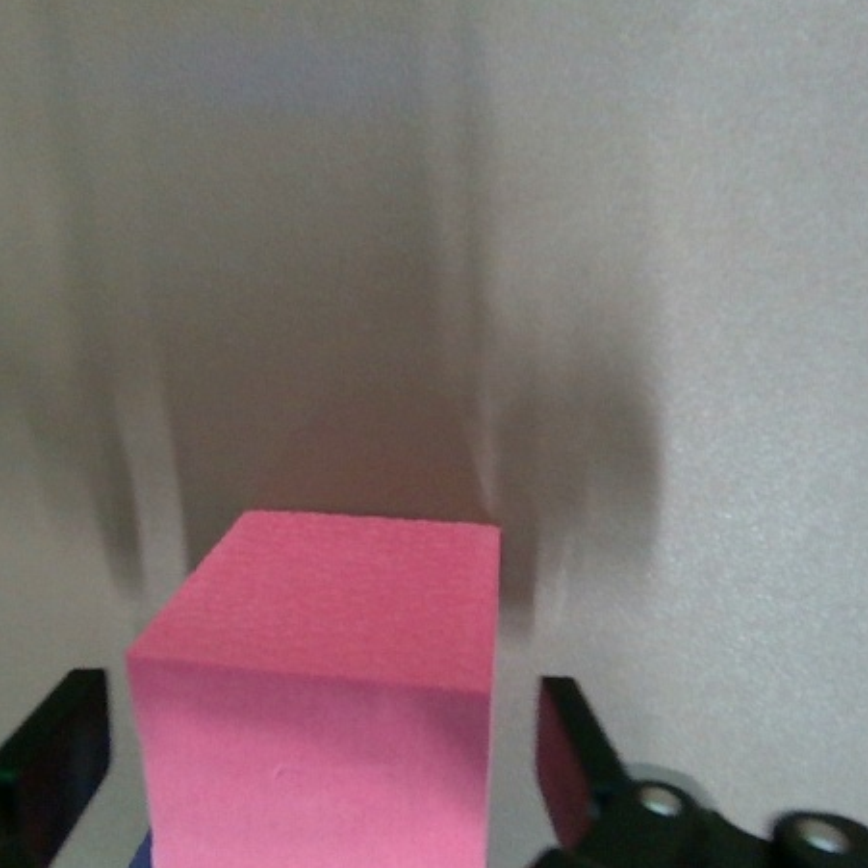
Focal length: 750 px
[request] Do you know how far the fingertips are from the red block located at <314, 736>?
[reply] Close to 5.0 centimetres.
